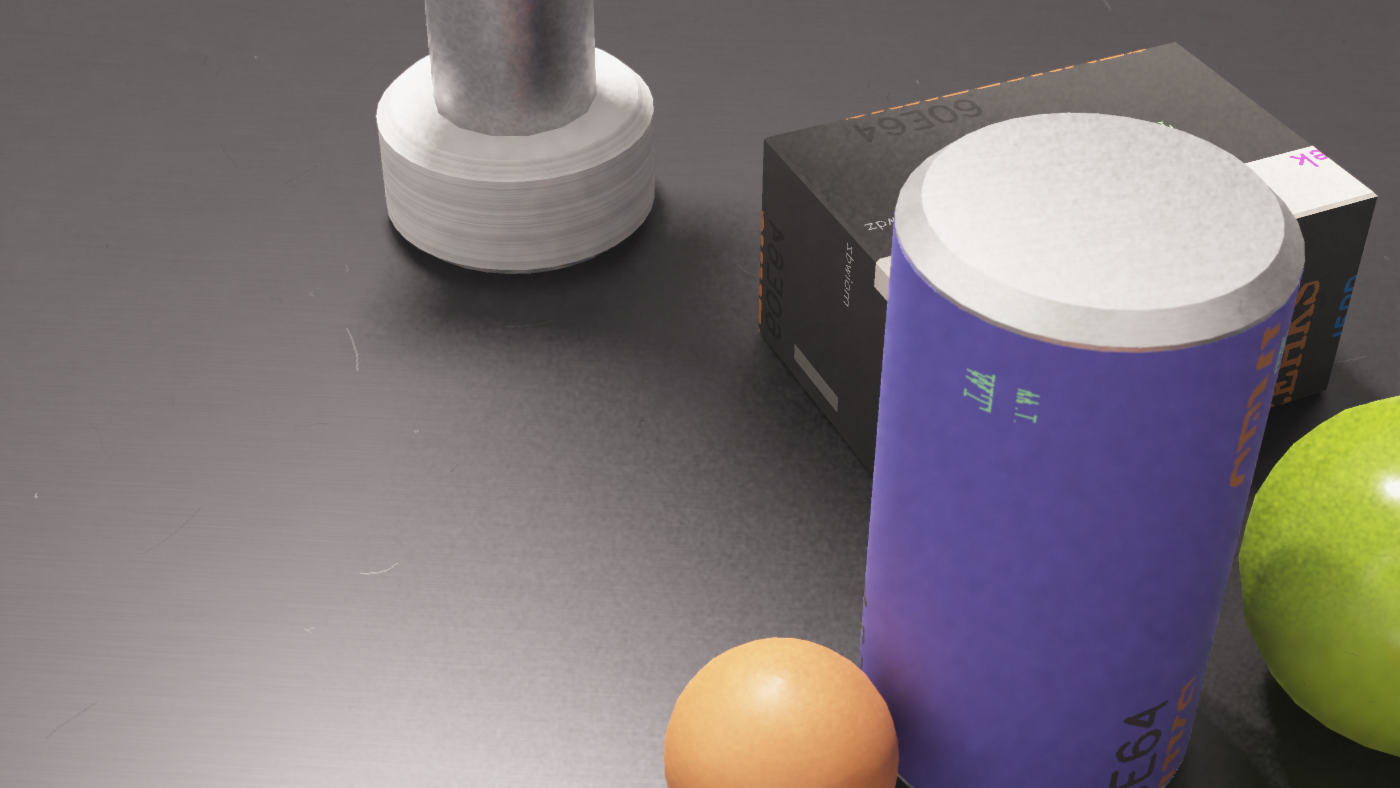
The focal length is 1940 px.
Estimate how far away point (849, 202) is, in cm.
43.2
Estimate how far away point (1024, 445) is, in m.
0.307
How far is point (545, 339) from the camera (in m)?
0.488
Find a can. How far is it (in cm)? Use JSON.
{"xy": [1067, 445], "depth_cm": 30.4}
